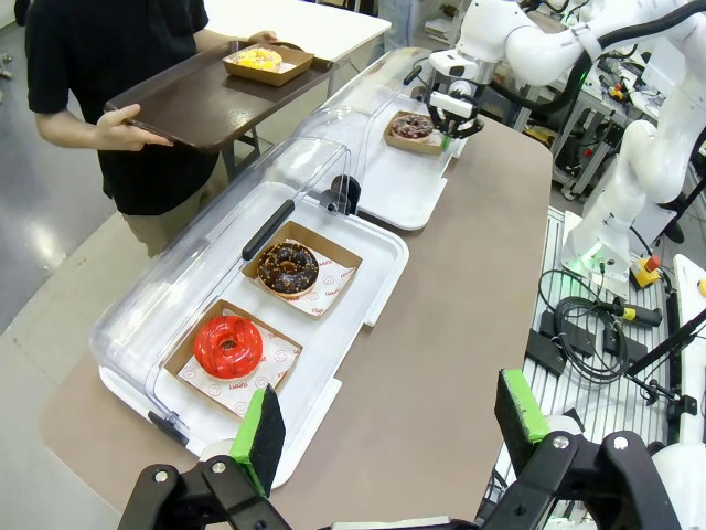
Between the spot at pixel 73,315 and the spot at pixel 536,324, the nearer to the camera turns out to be the spot at pixel 536,324.
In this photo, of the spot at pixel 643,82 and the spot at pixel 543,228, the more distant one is the spot at pixel 643,82.
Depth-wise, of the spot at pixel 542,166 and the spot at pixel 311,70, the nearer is the spot at pixel 311,70.
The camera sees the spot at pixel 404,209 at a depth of 29.3 inches.
